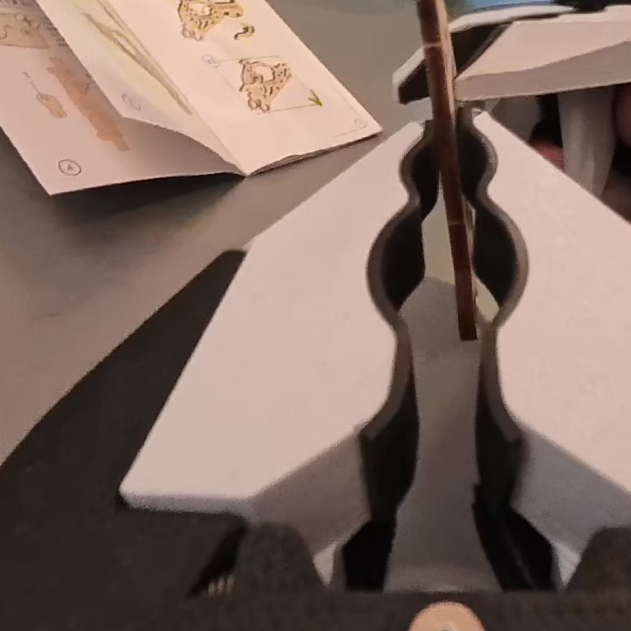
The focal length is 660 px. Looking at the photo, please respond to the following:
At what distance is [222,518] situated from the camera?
7.0 centimetres

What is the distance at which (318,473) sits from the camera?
71 millimetres

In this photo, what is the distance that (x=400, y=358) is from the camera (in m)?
0.079

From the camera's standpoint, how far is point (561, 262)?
87 mm

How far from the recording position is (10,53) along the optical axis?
0.759 ft

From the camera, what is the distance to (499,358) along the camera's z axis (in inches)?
3.03

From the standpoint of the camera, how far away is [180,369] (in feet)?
0.274
